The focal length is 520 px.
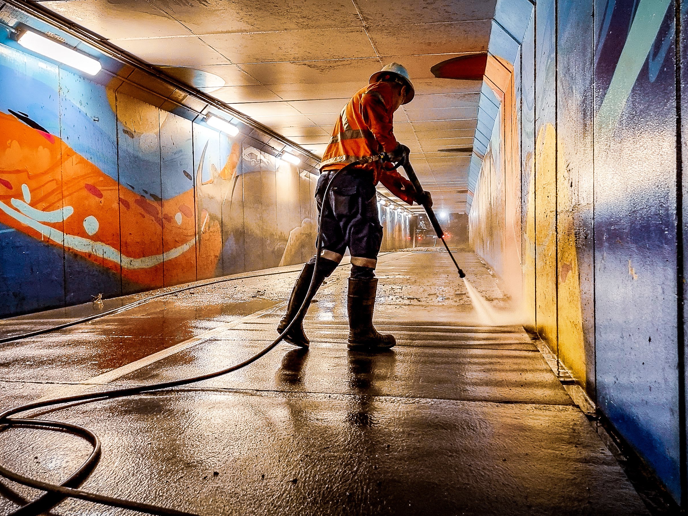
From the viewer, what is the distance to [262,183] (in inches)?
505

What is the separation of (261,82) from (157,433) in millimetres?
6799

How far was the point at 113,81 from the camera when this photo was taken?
279 inches

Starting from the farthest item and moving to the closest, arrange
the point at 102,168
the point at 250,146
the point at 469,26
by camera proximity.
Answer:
1. the point at 250,146
2. the point at 102,168
3. the point at 469,26

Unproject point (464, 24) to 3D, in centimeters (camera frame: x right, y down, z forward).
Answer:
(129, -250, 561)

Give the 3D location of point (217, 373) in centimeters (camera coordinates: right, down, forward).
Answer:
(-66, 61, 275)

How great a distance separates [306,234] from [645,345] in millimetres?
14537

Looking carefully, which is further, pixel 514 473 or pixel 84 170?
pixel 84 170

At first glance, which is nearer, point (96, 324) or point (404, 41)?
point (96, 324)

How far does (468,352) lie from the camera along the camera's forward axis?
3.38 m

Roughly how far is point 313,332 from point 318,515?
2.79 m

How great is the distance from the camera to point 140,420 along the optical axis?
2123mm

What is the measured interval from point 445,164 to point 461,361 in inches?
541

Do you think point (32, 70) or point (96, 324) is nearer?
point (96, 324)

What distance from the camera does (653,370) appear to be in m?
1.51

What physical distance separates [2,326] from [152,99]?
4511 millimetres

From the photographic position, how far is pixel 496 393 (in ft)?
8.09

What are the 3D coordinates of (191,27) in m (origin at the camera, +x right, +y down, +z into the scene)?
(-1.68, -2.53, 5.75)

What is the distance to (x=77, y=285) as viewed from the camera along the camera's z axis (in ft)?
21.2

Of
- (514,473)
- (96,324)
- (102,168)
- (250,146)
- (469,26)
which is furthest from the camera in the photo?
(250,146)

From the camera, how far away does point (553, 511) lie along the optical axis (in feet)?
4.61

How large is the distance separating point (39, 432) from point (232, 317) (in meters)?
2.98

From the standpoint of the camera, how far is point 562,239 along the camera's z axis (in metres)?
2.79
